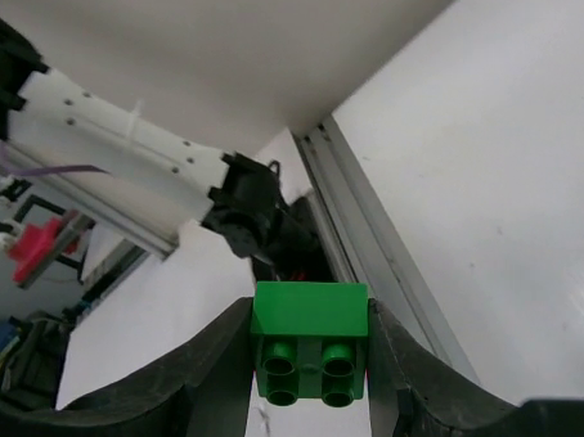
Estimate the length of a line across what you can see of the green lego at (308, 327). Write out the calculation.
True size ≈ 3.3 cm
Edges: (307, 397), (310, 282)
Size in the image = √((310 − 307)² + (397 − 282)²) = 115 px
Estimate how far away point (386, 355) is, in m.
0.100
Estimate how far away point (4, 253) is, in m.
1.371
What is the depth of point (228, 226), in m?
0.519
